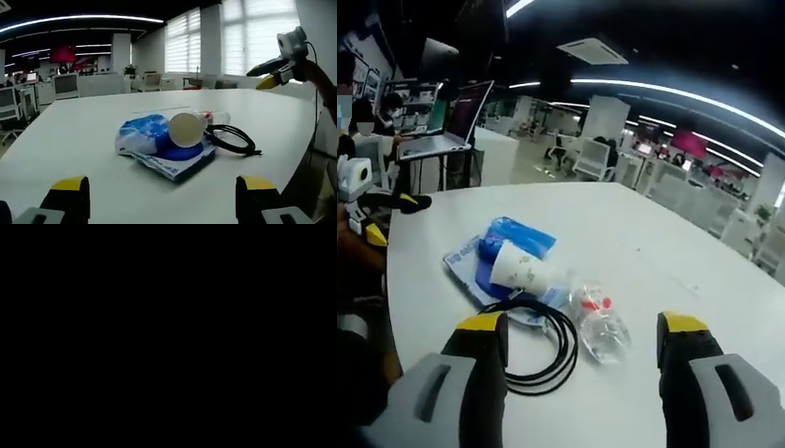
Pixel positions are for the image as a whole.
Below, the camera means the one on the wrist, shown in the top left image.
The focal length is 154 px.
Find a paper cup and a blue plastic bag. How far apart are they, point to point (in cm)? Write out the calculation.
Paper cup: at (186, 128), depth ≈ 30.7 cm
Blue plastic bag: at (142, 134), depth ≈ 28.1 cm
Difference across the image ≈ 8.4 cm
Depth difference = 30.7 - 28.1 = 2.6 cm
Total distance = √(difference across the image² + depth difference²) = √(8.4² + 2.6²) = 8.8 cm
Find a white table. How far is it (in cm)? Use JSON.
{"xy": [82, 141], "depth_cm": 35.8}
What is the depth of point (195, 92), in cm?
125.3
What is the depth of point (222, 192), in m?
0.196
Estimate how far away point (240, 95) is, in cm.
123.1
